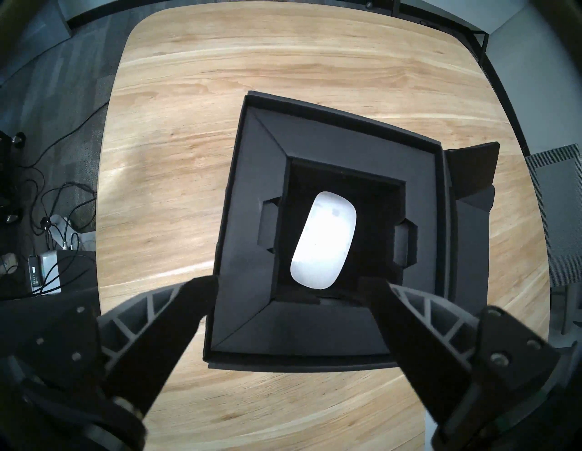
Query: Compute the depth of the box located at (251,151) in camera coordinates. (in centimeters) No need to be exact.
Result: 19 cm
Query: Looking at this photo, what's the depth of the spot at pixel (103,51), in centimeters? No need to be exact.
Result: 103 cm
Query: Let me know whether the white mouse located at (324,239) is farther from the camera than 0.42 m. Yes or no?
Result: no
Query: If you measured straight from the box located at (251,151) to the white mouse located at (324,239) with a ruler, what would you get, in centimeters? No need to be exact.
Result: 12 cm
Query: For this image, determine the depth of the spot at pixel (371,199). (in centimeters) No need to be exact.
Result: 25 cm
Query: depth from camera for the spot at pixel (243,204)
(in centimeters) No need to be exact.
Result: 18 cm
